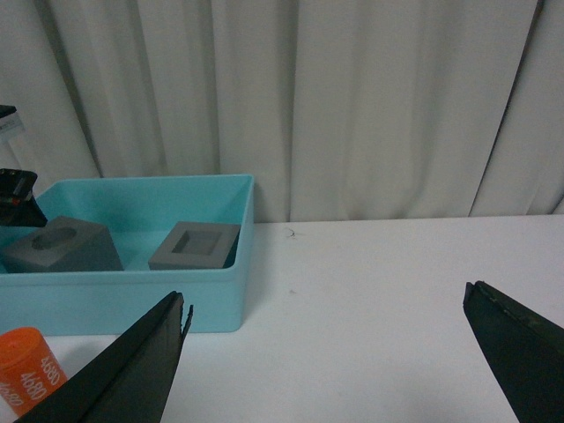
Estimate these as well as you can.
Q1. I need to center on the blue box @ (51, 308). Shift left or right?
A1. left

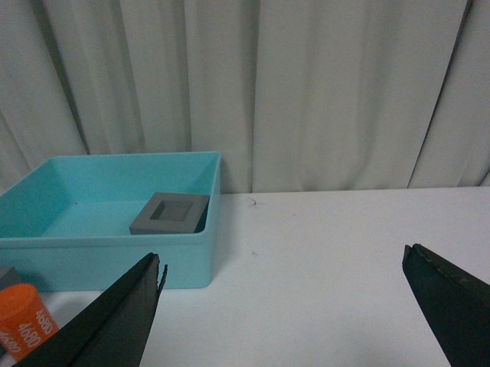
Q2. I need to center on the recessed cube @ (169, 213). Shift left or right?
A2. left

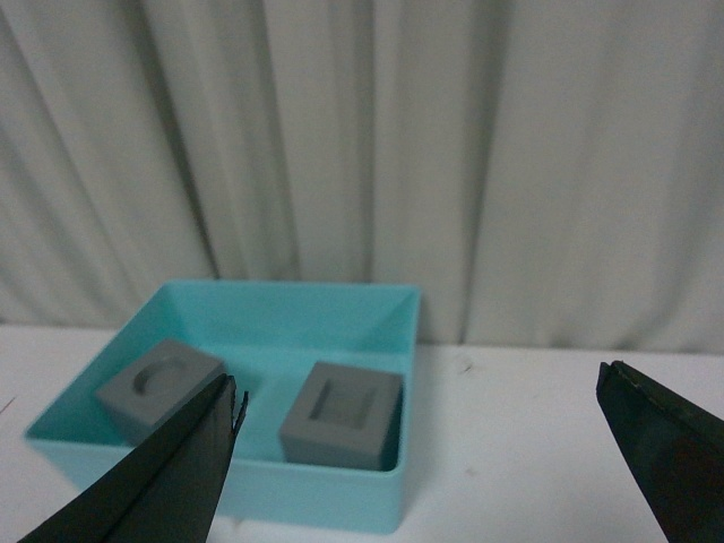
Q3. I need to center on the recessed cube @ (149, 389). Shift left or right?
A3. left

